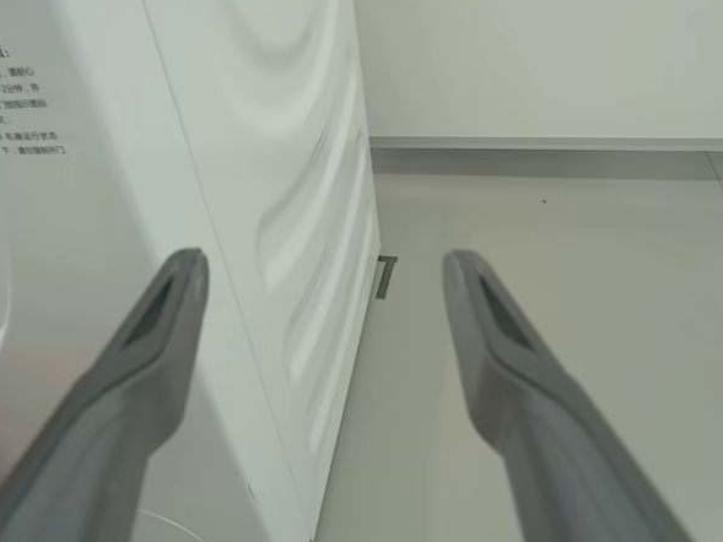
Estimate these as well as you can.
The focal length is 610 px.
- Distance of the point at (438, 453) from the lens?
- Approximately 623 mm.
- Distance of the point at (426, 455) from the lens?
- Approximately 621 mm.
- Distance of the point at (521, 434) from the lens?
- Approximately 80 mm.
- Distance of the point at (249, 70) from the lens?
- Approximately 355 mm.
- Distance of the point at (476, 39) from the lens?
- Approximately 827 mm.
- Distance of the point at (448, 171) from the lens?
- Approximately 1024 mm.
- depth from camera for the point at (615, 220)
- About 887 mm.
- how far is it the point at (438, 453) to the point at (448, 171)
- approx 538 mm
